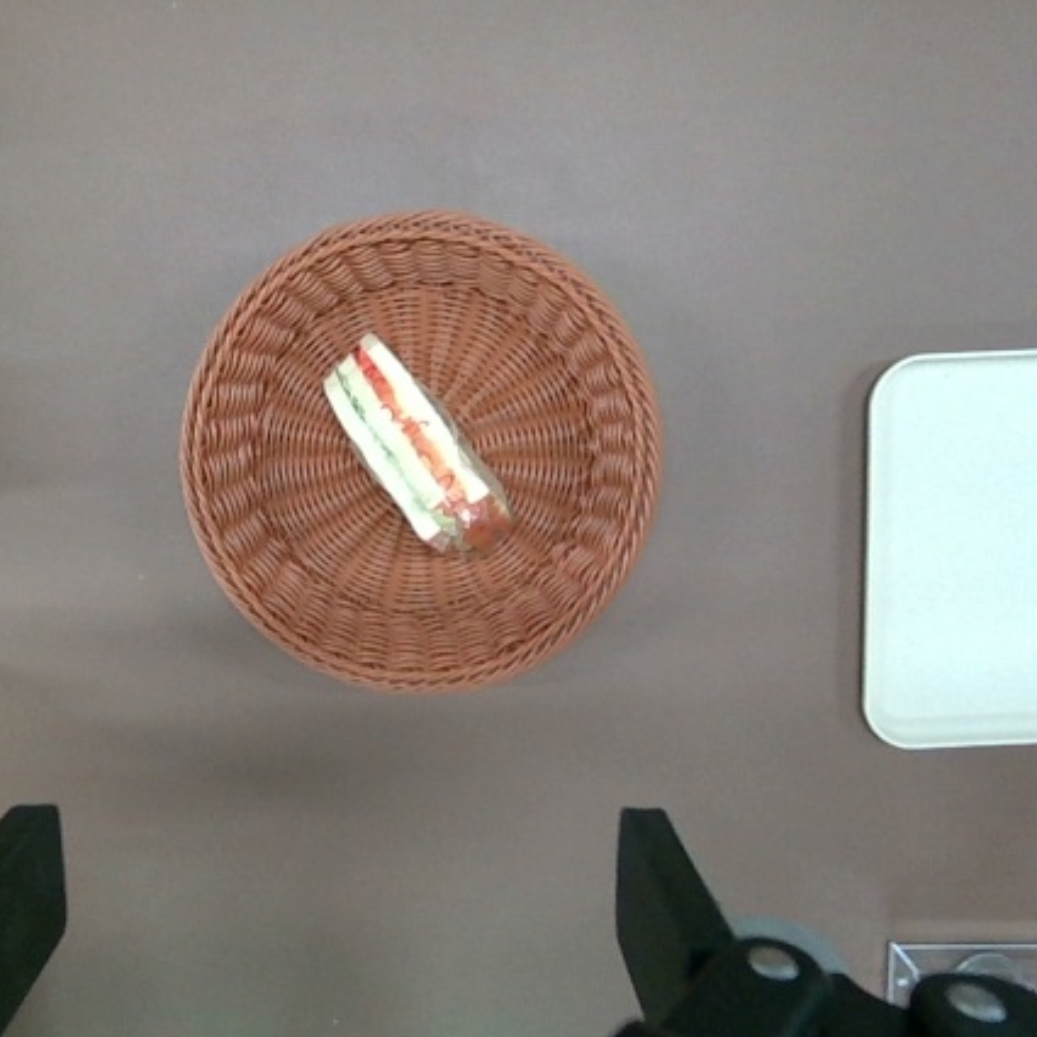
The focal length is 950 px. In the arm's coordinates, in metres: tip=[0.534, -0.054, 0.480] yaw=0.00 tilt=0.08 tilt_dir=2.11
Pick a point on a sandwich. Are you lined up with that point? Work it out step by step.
Sandwich: at (412, 439)
Where the gripper would land: (423, 525)
Error right in the image ~ -0.003 m
Error up in the image ~ 0.059 m
Image right, in the arm's axes = (cos(yaw), sin(yaw)) = (cos(0.00), sin(0.00)) = (1.000, 0.000)
Image up, in the arm's axes = (-sin(yaw), cos(yaw)) = (0.000, 1.000)
Move = error right * image right + error up * image up = -0.003 * (1.000, 0.000) + 0.059 * (0.000, 1.000) = (-0.003, 0.059) m
Goal = tip + move = (0.534, -0.054) + (-0.003, 0.059) = (0.531, 0.005) m
Distance to move = sqrt((-0.003)**2 + 0.059**2) = 0.059 m
Lined up (within 0.02 m)? 0.059 >= 0.02, so no
